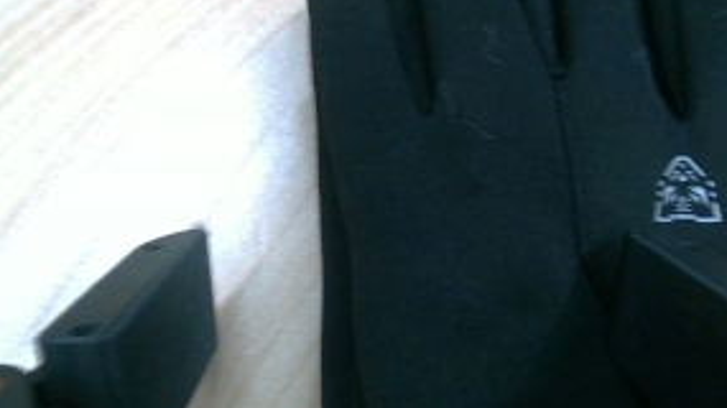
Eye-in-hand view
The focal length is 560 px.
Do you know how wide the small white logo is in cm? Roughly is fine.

Roughly 1 cm.

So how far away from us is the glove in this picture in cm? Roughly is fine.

Estimated at 11 cm.

